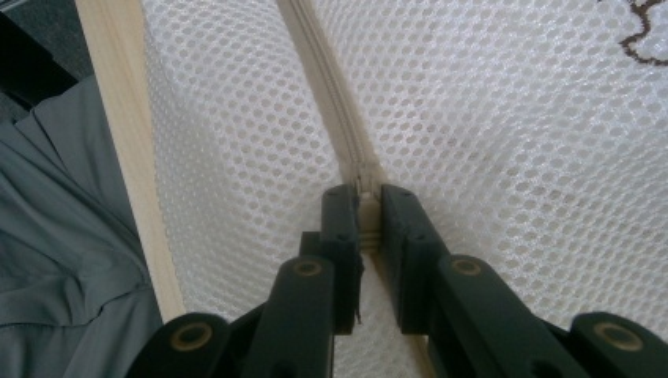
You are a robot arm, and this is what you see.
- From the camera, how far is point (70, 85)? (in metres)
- 0.37 metres.
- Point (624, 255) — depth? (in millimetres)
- 94 millimetres.
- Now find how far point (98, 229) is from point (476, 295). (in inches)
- 9 inches.
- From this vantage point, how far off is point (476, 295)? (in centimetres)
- 6 centimetres.
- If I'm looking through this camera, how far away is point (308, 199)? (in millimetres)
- 94 millimetres.
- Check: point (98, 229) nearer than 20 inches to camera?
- Yes.
